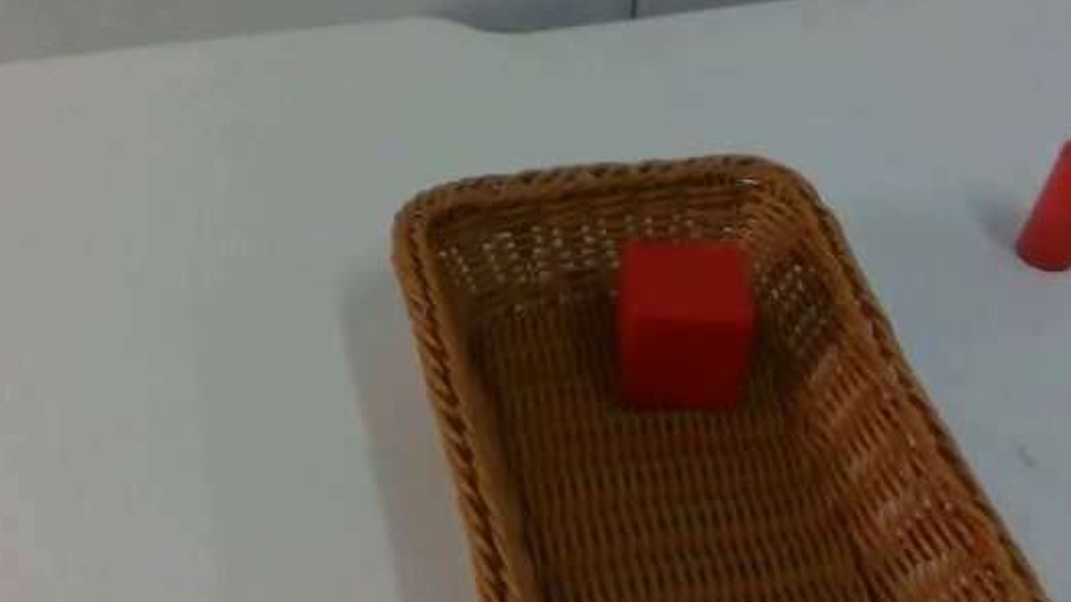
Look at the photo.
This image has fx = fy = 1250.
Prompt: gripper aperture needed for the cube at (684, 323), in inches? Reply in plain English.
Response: To grasp the cube at (684, 323), the gripper must open about 2.1 in.

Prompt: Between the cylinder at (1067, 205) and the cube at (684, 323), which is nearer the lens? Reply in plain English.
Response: Of the cube at (684, 323) and the cylinder at (1067, 205), the lower depth value goes to the cube.

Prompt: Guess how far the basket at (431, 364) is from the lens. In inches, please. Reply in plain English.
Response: From the lens, the basket at (431, 364) is about 18.6 in away.

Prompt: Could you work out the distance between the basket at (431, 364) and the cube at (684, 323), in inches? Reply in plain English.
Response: A string stretched from the basket at (431, 364) to the cube at (684, 323) would measure 3.9 in.

